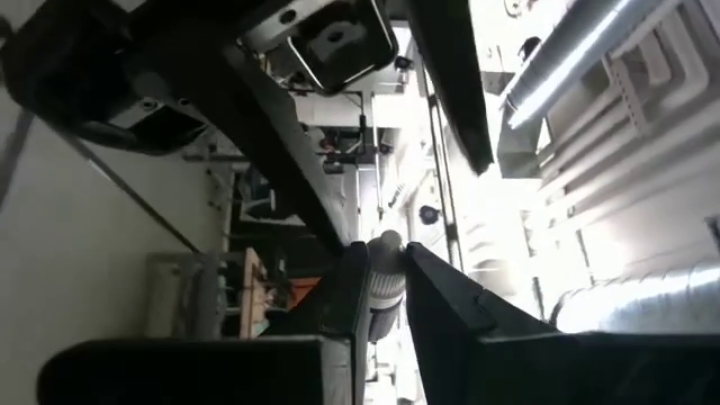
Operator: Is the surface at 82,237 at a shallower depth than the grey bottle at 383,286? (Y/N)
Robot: N.
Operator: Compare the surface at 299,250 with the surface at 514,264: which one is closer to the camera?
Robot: The surface at 514,264.
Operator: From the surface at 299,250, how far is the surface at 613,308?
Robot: 2.55 m.
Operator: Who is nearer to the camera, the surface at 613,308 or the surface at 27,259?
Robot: The surface at 27,259.
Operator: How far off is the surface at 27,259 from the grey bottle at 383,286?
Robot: 2.19 m.
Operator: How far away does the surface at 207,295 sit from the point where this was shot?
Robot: 2.55 m.
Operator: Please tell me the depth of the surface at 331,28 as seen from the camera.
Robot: 0.16 m.
